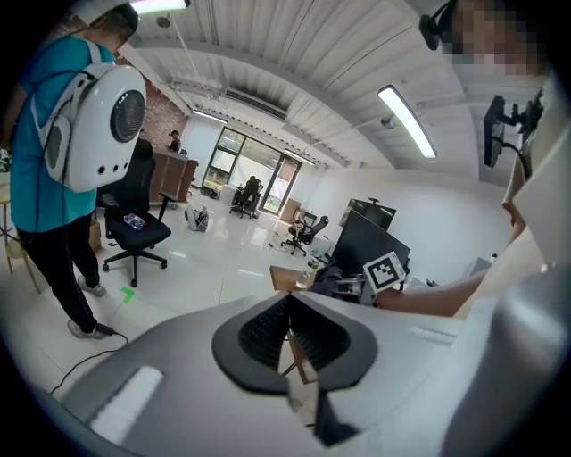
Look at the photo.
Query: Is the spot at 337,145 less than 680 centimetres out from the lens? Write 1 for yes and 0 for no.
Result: 1
